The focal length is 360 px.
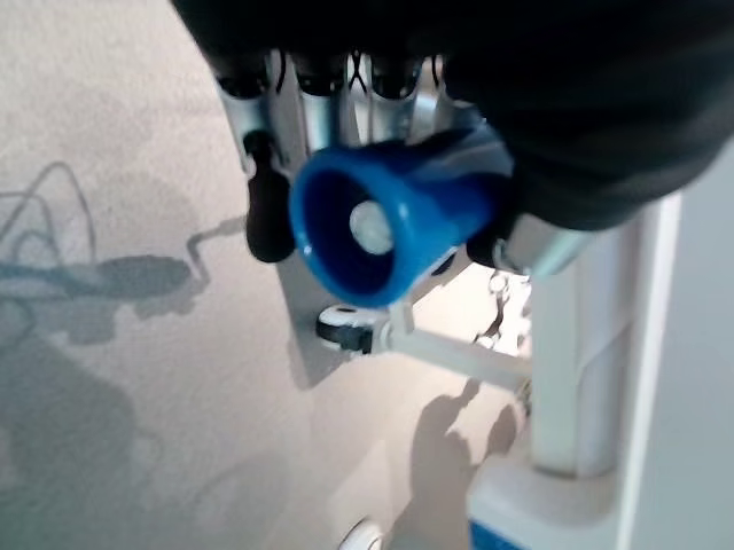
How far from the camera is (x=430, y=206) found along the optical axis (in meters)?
0.077

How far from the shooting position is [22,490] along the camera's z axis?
0.399m

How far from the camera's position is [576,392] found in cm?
30.6

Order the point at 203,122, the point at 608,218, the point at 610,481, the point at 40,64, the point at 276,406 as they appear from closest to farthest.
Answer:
the point at 608,218 → the point at 610,481 → the point at 40,64 → the point at 203,122 → the point at 276,406

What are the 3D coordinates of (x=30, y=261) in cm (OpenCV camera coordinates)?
(-36.9, -3.5, 38.4)

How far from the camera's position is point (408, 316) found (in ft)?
1.906

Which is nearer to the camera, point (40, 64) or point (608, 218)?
point (608, 218)

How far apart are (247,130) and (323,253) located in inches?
1.94

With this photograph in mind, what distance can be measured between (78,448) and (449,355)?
1.610ft

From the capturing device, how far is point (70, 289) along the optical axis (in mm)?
410

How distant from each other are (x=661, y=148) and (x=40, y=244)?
525mm

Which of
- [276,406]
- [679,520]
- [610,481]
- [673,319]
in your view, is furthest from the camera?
[276,406]

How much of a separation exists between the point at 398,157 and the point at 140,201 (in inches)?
18.95

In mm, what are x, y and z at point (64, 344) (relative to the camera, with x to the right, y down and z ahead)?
(-356, 57, 412)

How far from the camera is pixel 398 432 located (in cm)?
87.6

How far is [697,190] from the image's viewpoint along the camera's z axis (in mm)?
190

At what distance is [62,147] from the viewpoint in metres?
0.392

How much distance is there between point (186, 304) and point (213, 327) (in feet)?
0.169

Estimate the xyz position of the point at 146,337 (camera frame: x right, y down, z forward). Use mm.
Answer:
(-298, 56, 469)

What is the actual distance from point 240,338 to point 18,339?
9.69 inches

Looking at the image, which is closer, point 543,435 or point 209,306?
point 543,435

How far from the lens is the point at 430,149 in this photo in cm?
8.6

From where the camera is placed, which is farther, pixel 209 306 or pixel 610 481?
pixel 209 306
